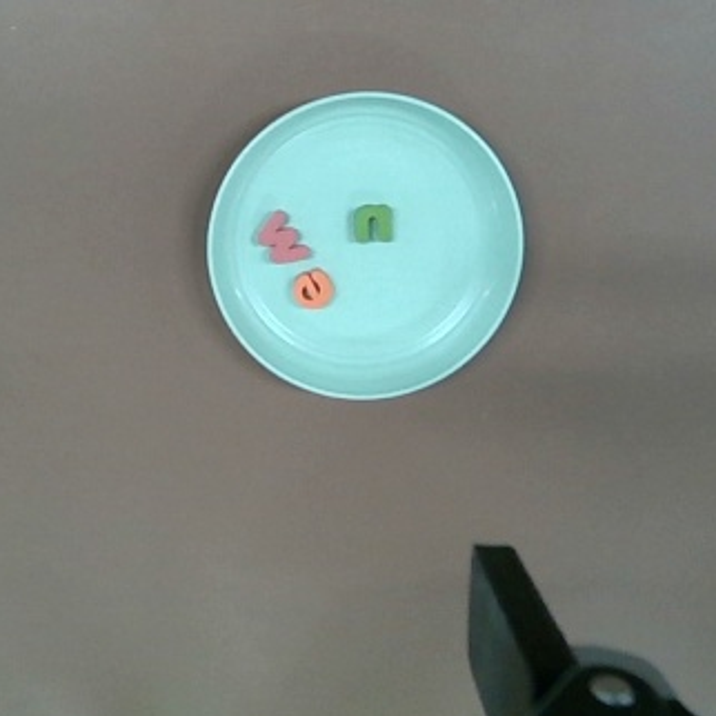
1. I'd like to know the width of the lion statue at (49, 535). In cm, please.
Not visible.
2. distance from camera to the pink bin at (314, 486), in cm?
No pink bin in view.
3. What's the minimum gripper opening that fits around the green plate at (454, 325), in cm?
19.8
